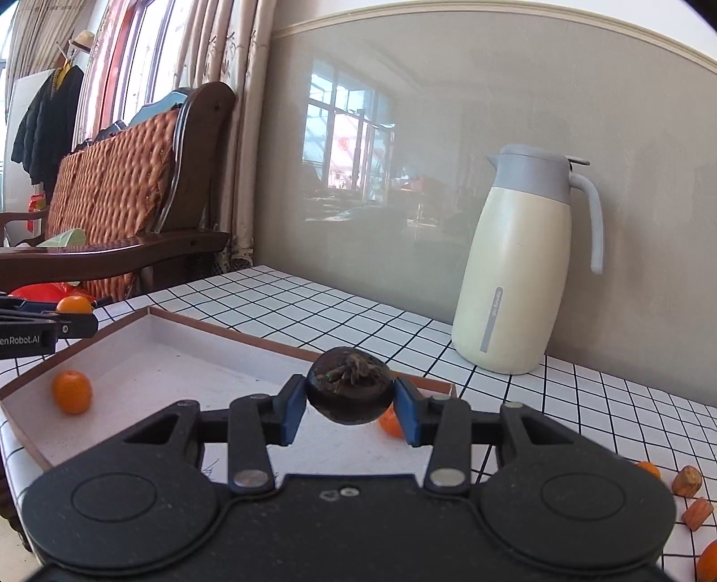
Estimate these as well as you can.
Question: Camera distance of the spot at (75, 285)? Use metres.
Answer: 0.720 m

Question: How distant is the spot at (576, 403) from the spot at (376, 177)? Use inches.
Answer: 18.3 in

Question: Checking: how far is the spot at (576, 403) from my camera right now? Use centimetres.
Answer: 31.6 cm

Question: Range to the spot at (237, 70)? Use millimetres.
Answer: 577 mm

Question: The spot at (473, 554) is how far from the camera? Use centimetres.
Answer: 3.7 cm

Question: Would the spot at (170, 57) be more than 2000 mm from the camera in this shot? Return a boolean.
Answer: False

